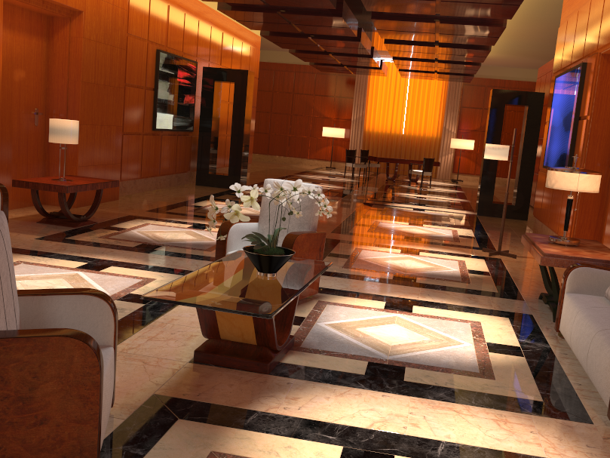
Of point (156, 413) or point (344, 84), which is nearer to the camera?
point (156, 413)

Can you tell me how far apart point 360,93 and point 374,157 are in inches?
218

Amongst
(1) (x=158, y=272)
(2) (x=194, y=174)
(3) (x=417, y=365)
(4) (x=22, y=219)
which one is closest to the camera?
(3) (x=417, y=365)

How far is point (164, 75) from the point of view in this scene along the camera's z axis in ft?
40.7

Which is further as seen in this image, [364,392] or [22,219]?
[22,219]

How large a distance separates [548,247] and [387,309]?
1.51 metres

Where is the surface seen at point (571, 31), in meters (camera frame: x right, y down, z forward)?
(3.97, -2.94, 9.89)

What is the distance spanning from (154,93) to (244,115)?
7.62 feet

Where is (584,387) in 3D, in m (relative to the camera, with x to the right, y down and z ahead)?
(1.73, 0.98, 4.13)

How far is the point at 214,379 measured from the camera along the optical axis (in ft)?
12.3

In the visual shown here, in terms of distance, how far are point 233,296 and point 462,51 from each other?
11.6 metres

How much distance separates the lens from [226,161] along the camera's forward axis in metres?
16.9

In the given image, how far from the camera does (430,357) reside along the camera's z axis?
445 centimetres

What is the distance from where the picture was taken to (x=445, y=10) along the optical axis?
9683 mm

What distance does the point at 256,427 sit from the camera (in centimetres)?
320

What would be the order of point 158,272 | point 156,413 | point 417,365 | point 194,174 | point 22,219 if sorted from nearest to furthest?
point 156,413 < point 417,365 < point 158,272 < point 22,219 < point 194,174

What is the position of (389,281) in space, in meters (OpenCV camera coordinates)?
(0.84, 0.52, 6.62)

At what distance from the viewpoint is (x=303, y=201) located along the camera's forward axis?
5.66 meters

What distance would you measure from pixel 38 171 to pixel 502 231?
647 centimetres

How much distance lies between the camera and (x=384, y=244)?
8810 millimetres

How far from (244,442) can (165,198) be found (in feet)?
29.4

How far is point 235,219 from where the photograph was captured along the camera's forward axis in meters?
4.17
